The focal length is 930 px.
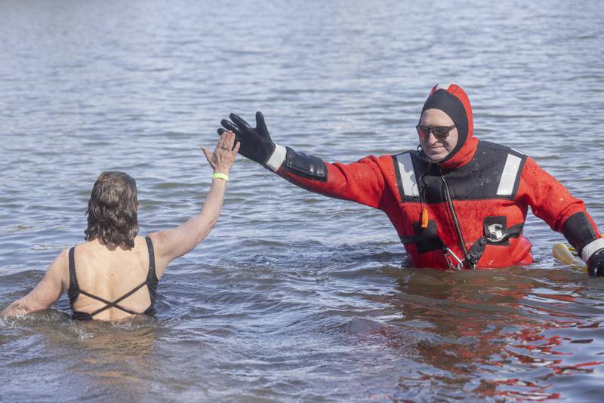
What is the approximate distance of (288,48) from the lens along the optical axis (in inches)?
911

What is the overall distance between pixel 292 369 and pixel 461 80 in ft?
41.3

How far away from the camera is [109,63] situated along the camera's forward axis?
22.0 meters

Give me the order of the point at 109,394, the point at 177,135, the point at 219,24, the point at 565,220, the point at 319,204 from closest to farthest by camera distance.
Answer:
the point at 109,394
the point at 565,220
the point at 319,204
the point at 177,135
the point at 219,24

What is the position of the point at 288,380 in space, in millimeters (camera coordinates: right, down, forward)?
(-72, 983, 5090)

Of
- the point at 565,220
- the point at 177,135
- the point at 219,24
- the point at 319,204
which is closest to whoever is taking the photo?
the point at 565,220

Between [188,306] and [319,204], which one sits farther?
[319,204]

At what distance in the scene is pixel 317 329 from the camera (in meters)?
5.98

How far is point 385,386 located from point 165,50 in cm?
1991

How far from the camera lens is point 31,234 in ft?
29.1

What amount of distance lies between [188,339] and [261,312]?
0.75m

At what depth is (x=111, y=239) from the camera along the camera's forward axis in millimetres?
5551

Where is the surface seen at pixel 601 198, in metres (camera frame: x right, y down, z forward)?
(3.00, -0.03, 9.31)

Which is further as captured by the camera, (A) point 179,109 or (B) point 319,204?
(A) point 179,109

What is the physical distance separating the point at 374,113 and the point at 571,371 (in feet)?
32.7

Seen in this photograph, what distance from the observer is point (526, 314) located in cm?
608

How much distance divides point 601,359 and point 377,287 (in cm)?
211

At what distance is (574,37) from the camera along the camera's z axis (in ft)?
70.4

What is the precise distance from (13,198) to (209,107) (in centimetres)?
599

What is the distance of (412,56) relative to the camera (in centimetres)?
2030

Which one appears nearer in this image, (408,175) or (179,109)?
(408,175)

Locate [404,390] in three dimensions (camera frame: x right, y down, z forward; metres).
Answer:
(0.54, 1.00, 4.89)

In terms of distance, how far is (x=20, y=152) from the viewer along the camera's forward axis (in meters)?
12.7
